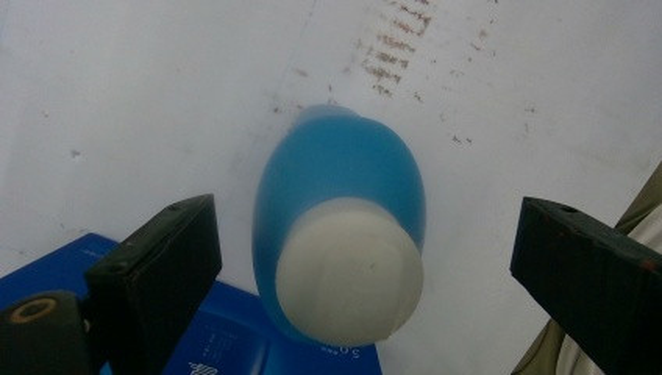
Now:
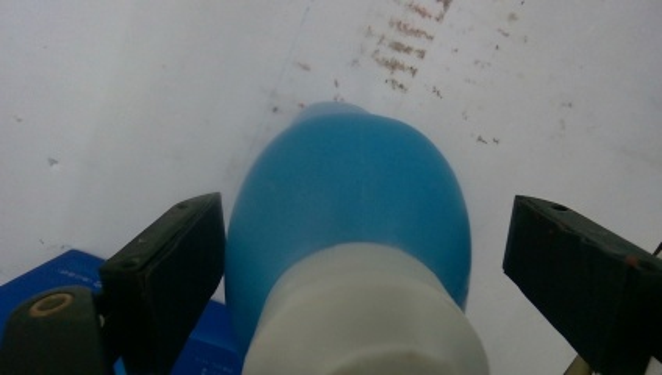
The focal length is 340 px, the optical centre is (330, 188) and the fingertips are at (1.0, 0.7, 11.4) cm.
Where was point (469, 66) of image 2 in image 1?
[445, 75]
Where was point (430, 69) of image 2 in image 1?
[412, 77]
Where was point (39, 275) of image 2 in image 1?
[60, 256]
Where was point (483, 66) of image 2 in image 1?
[458, 75]
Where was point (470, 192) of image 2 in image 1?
[447, 186]
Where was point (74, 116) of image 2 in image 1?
[96, 113]
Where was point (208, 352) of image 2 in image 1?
[215, 322]
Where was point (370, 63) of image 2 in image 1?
[360, 71]
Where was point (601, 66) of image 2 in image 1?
[559, 77]
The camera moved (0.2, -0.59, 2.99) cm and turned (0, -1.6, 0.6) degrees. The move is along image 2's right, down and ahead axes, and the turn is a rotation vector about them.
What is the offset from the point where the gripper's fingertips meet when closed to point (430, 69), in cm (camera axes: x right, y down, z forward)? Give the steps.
Same point in image 1: (412, 77)
Lens distortion: small
With the camera's turn undone = (412, 77) rotated by (0, 1.6, -0.6) degrees = (421, 75)
Shift in x = 421 - 430 = -9 px, too small to triangulate
Depth ≈ 21.3 cm
Right of the camera = (x - centre x) * depth / focal length = (430 - 330) * 21.3 / 340 = 6.3 cm
Down from the camera = (y - centre y) * depth / focal length = (69 - 188) * 21.3 / 340 = -7.5 cm
Offset = (right, down, depth) - fingertips = (6.3, -7.5, 21.3) - (1.0, 0.7, 11.4) = (5.3, -8.2, 9.9) cm
If I closed now, would that point be between the fingertips? no
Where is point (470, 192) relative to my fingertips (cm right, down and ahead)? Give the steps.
Same point in image 1: (447, 186)
Lens distortion: small, but there's too little parallax to triangulate reliably
Depth ≈ 23.4 cm
Right of the camera = (x - centre x) * depth / focal length = (470 - 330) * 23.4 / 340 = 9.6 cm
Down from the camera = (y - centre y) * depth / focal length = (192 - 188) * 23.4 / 340 = 0.3 cm
Offset = (right, down, depth) - fingertips = (9.6, 0.3, 23.4) - (1.0, 0.7, 11.4) = (8.6, -0.4, 12.0) cm
If I closed now, would that point be between the fingertips? no
